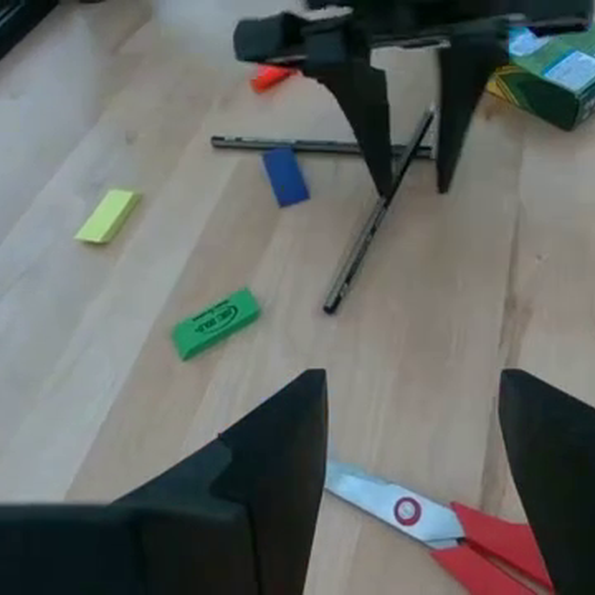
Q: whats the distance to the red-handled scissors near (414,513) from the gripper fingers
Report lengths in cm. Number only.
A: 12.6
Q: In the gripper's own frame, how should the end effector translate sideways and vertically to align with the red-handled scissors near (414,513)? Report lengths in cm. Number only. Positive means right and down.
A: [0.8, 9.9]
